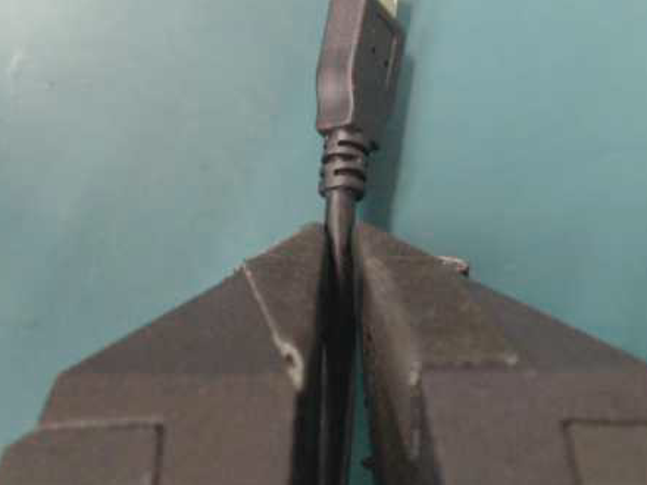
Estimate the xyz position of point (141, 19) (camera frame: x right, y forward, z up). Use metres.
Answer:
(-0.035, 0.184, 0.043)

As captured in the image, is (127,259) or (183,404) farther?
(127,259)

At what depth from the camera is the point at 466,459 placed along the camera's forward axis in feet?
0.230

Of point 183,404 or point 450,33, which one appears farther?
point 450,33

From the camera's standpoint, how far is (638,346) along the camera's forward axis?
0.168 m

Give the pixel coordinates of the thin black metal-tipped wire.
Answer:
(353,75)

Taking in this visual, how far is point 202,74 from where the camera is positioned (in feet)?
0.593

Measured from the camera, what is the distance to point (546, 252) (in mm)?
173

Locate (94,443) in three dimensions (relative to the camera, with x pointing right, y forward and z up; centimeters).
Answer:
(-1.7, 7.0, -1.5)

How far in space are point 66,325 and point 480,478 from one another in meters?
0.110

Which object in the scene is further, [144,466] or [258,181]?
[258,181]

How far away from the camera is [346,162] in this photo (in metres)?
0.157

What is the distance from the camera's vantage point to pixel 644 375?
0.079 meters

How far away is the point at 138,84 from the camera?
0.179 m

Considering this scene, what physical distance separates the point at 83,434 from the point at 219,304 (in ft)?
0.112

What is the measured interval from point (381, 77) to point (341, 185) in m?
0.022

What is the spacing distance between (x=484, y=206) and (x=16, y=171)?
0.280ft

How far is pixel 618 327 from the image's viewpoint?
0.169 m
